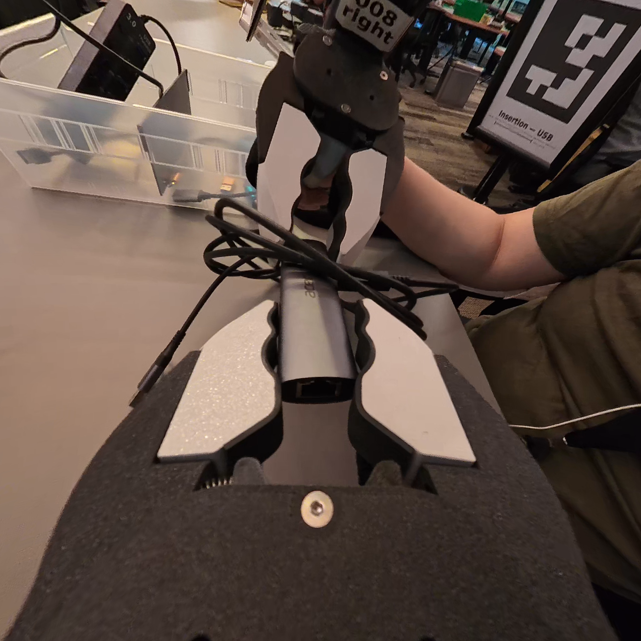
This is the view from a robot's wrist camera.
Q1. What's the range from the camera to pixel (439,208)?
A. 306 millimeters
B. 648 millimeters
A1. A

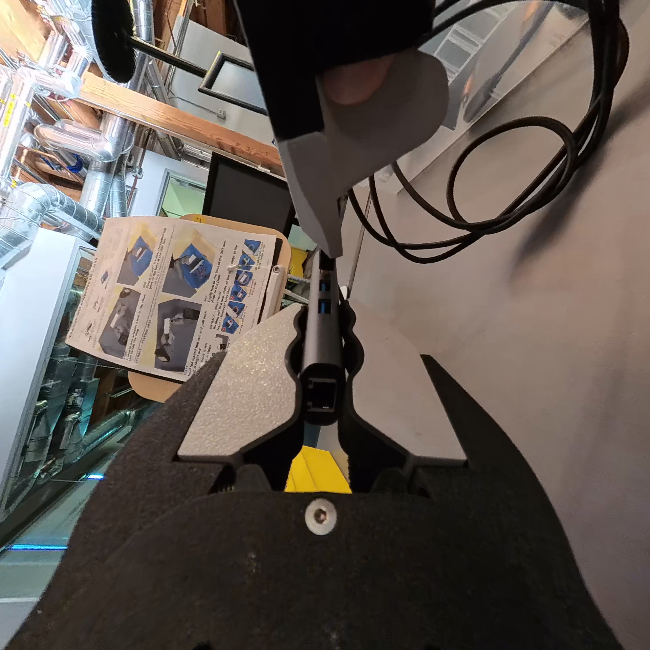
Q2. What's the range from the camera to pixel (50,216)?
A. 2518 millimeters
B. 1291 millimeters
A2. A

